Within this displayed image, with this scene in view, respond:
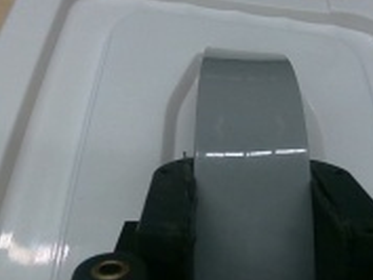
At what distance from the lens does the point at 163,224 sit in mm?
74

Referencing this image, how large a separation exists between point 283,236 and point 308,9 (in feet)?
0.604

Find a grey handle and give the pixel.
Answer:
(247, 125)

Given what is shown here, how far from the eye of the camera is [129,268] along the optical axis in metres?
0.069

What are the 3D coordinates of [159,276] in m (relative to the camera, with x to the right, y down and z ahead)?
(-0.004, 0.022, 0.074)

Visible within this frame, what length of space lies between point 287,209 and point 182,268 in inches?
1.06

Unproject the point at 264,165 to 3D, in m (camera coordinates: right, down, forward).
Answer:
(0.016, 0.005, 0.092)

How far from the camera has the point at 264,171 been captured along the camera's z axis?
91mm

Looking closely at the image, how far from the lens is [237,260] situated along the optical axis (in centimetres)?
8.7

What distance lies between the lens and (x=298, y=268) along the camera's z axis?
0.086 m

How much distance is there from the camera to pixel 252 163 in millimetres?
92

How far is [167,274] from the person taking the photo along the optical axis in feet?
0.240

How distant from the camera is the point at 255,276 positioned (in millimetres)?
86

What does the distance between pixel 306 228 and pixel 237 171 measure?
0.018 metres

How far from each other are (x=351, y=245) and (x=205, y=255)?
2.8cm
